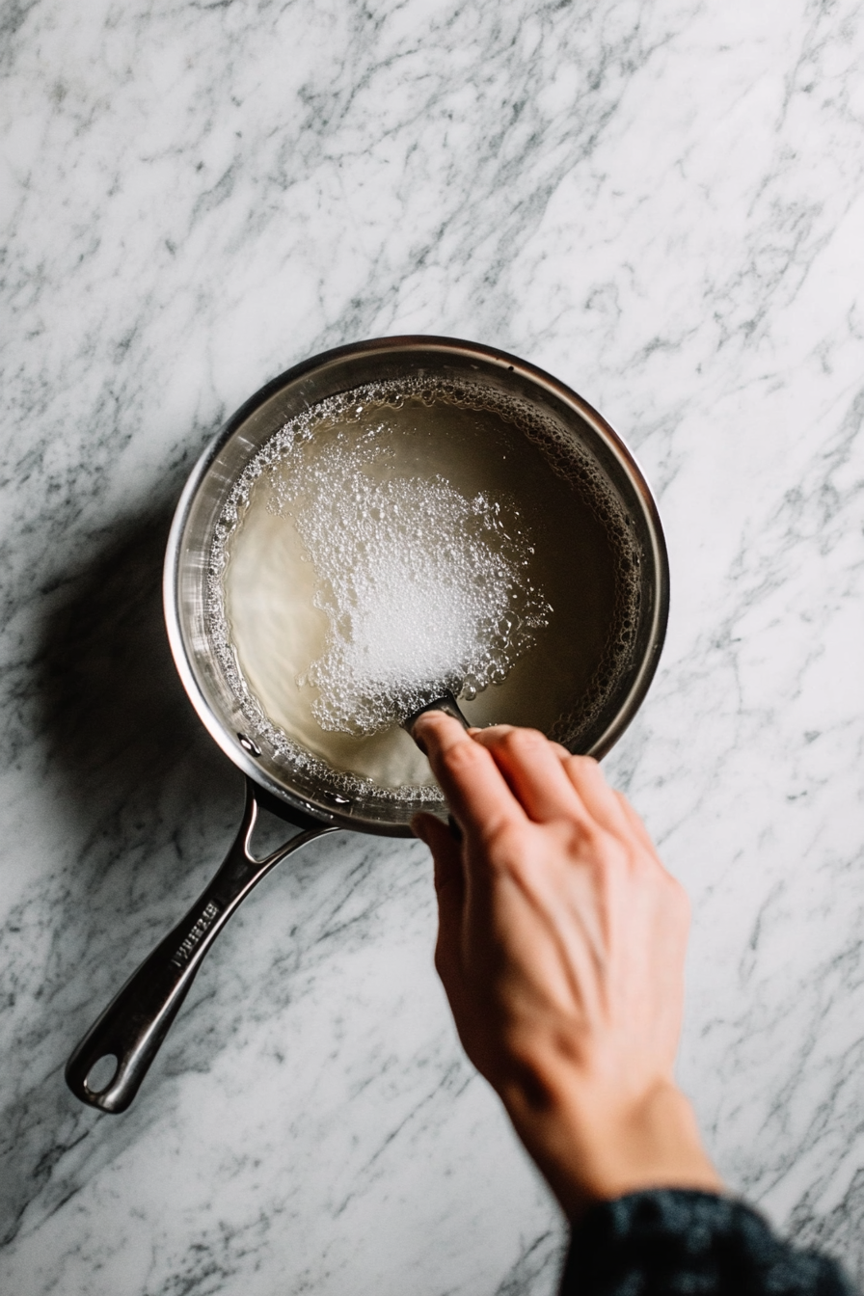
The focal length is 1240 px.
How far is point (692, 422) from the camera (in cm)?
56.4
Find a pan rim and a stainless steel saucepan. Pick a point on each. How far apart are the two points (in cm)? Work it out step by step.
Pan rim: at (407, 346), depth ≈ 49.3 cm
Stainless steel saucepan: at (227, 720), depth ≈ 49.8 cm
Offset across the image ≈ 16.6 cm
Depth offset = 49.8 - 49.3 = 0.5 cm
Straight-line distance = sqrt(offset across the image^2 + depth offset^2) = sqrt(16.6^2 + 0.5^2) = 16.6 cm
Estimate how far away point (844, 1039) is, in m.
0.590
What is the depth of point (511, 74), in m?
0.550
